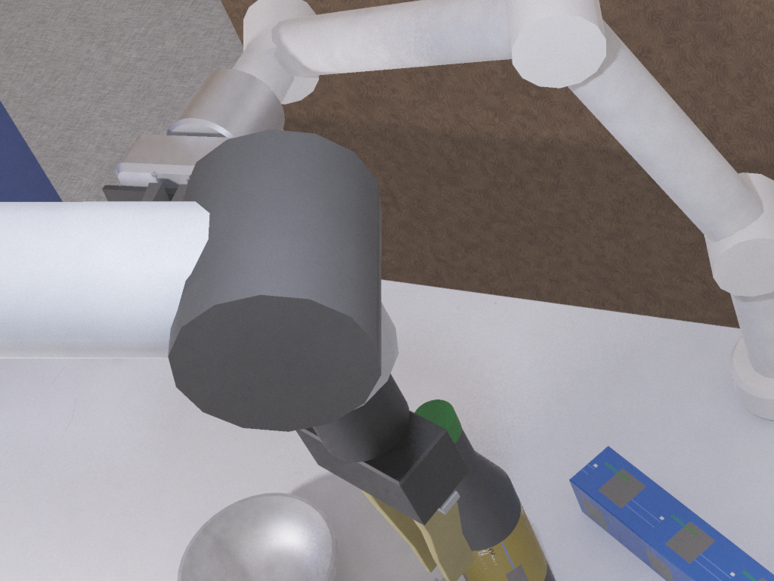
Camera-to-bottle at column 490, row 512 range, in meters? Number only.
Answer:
1.39
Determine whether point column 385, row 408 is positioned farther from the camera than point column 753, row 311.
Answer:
Nope.
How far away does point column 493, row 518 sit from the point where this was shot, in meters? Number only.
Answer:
1.39
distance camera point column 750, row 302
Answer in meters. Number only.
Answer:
1.47
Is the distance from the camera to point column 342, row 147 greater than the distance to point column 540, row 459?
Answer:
Nope.
